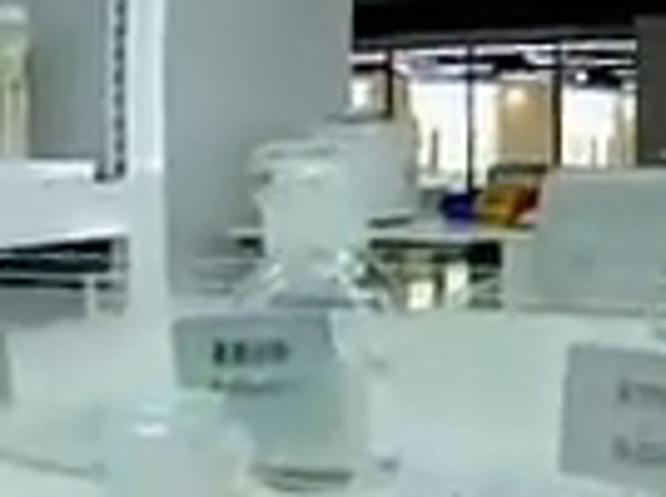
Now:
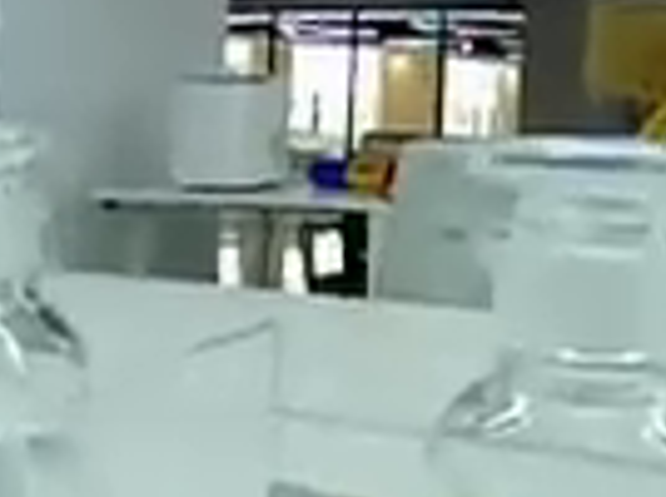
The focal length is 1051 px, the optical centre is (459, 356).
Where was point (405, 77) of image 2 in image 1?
[521, 110]
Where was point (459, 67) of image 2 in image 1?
[575, 97]
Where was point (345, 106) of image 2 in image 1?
[465, 142]
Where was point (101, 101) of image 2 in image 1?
[235, 143]
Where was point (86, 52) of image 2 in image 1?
[219, 96]
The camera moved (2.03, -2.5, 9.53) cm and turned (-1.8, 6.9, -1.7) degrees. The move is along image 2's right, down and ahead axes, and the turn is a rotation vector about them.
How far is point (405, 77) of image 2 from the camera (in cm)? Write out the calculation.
Same point in image 1: (521, 110)
Lens distortion: too large to triangulate
Estimated depth ≈ 505.8 cm
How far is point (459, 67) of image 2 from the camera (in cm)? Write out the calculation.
Same point in image 1: (575, 97)
Lens distortion: too large to triangulate
Estimated depth ≈ 510.1 cm
